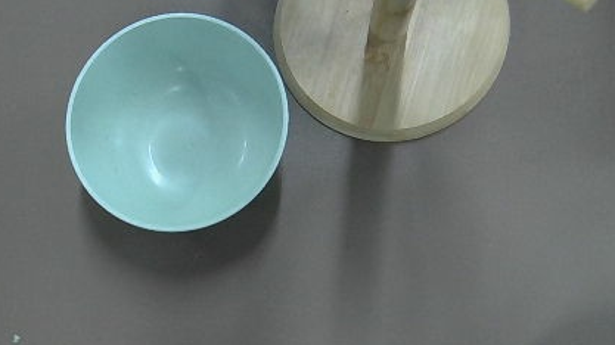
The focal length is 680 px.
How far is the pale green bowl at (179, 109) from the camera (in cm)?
41.3
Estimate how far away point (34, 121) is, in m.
0.478
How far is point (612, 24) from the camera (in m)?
0.436
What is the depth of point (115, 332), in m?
0.455
